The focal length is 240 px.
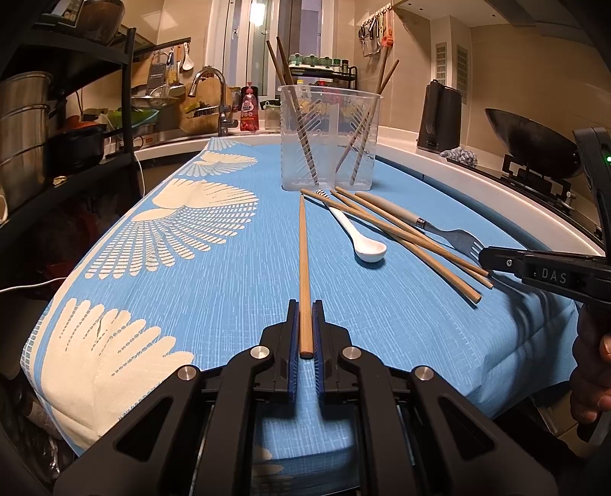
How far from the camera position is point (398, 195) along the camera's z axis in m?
0.339

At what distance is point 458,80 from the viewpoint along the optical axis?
2.197 ft

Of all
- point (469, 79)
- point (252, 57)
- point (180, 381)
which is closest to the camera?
point (180, 381)

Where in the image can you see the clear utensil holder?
(330, 141)

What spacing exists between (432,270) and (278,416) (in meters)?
0.151

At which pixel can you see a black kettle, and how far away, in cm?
(439, 115), 55.9 cm

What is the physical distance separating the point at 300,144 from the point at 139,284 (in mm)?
269

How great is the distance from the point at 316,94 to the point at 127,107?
28.30 inches

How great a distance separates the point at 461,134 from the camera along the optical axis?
2.687 feet

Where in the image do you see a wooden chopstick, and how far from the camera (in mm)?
(304, 248), 190 mm

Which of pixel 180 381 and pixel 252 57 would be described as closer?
pixel 180 381

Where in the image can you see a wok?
(531, 141)

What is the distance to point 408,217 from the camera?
9.25 inches

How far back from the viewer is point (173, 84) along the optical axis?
0.925m

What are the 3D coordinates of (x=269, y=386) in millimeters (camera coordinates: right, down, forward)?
(-12, 46, 67)

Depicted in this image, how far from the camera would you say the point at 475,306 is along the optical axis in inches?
5.14

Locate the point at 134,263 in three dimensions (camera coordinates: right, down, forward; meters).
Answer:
(-0.141, 0.013, 0.156)

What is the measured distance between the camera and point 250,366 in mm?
71

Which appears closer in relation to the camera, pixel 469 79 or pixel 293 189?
pixel 293 189

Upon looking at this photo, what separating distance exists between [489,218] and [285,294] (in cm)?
34.3

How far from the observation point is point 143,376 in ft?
0.262
